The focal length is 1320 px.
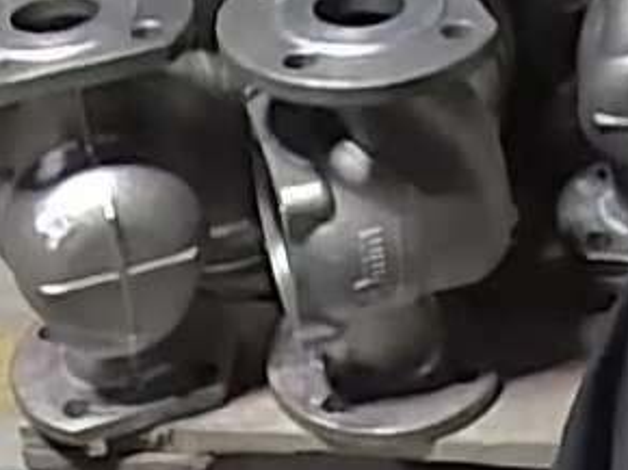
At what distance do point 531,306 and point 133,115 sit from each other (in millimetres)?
349

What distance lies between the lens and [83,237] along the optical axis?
771 millimetres

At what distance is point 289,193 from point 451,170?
0.325 ft

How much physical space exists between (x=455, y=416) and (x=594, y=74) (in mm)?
256

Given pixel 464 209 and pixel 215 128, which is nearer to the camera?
pixel 464 209

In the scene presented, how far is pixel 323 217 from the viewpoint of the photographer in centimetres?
76.2

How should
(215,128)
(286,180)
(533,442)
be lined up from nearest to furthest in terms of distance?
(286,180) < (533,442) < (215,128)

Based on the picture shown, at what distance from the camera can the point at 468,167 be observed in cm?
78.1

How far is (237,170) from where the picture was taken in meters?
1.00

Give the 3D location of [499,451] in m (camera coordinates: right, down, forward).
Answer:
(0.121, 0.141, 0.861)

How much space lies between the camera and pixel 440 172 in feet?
2.55

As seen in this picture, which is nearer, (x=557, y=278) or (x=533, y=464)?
(x=533, y=464)

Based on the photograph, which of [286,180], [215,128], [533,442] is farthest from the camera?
[215,128]

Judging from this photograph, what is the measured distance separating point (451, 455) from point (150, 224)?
10.24 inches

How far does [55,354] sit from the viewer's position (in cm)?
91.4

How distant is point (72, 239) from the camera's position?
0.77m

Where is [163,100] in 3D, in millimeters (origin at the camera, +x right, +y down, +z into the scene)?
(-102, -91, 899)

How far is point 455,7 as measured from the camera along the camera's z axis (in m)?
0.74

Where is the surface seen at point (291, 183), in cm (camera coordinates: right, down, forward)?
(-1.3, -3.0, 75.6)

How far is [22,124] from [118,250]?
3.62 inches

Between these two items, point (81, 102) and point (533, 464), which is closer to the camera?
point (81, 102)

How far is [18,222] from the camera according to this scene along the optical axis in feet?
2.57

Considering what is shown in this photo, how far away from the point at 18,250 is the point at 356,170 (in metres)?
0.21
